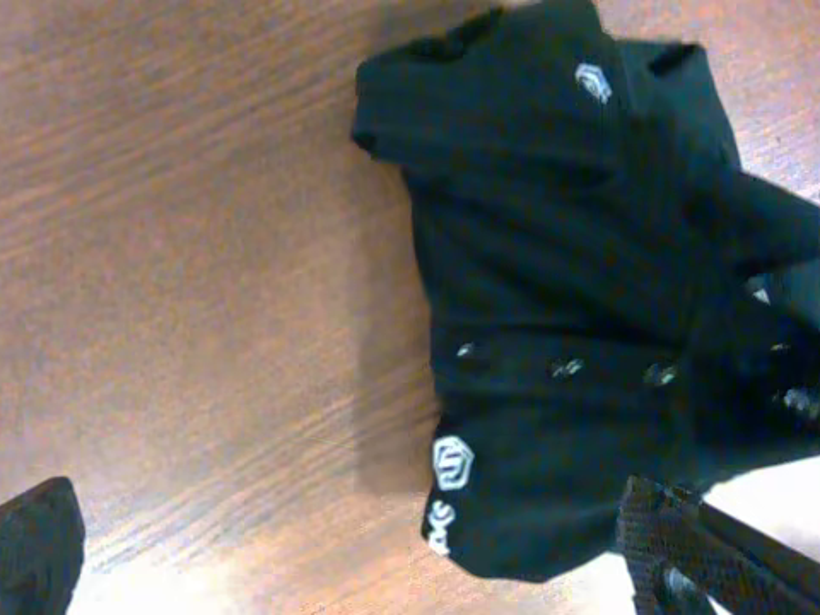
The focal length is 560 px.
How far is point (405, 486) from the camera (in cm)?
29.2
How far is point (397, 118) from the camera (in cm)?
22.5
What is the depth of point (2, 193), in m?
0.240
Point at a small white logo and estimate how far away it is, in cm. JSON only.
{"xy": [453, 458], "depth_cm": 25.0}
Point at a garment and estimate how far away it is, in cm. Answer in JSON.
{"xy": [602, 231], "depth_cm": 23.9}
